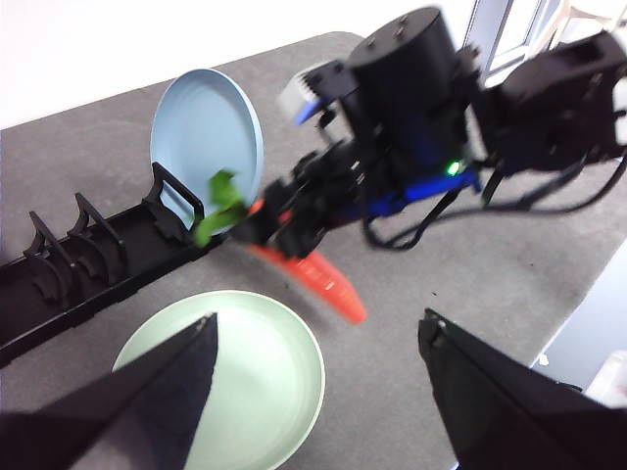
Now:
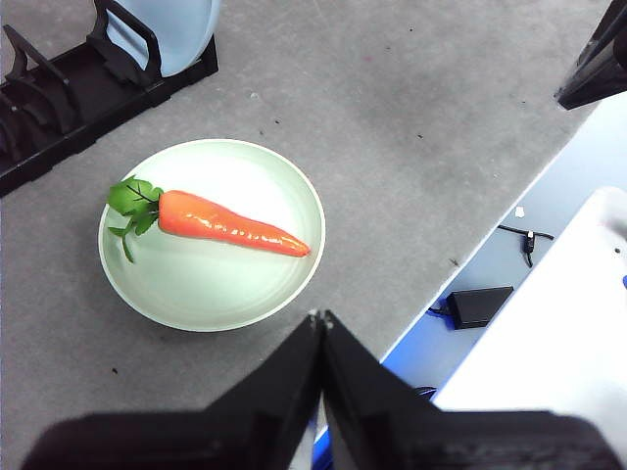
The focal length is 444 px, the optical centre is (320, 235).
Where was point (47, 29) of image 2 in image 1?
[109, 191]
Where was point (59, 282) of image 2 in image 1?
hidden
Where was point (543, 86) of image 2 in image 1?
[548, 251]
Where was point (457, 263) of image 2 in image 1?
hidden
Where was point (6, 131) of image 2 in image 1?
[60, 281]
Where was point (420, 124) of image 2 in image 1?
[434, 283]
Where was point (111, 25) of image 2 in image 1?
[164, 192]
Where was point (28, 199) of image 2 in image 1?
[68, 344]
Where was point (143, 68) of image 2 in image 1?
[188, 228]
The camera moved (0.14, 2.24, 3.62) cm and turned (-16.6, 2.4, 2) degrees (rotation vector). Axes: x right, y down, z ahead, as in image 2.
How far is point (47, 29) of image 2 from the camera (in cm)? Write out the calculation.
In image 1: (109, 191)
Lens distortion: small
Corrected for the turn = (109, 191) rotated by (16.6, -2.4, -2) degrees = (65, 59)
Shift in y = 59 − 29 = 30 px
Pixels from centre = 59 − 235 = -176 px
Depth = (focal length × move down − pixels from centre × move ahead) ÷ shift = (444 × 2.24 − (-176) × 3.62) ÷ 30 = (994.56 − (-637.12)) ÷ 30 = 1631.68 ÷ 30 = 54.4 cm
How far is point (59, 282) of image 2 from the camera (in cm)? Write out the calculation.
In image 1: hidden, so can't triangulate
Estimated depth ≈ 39.5 cm
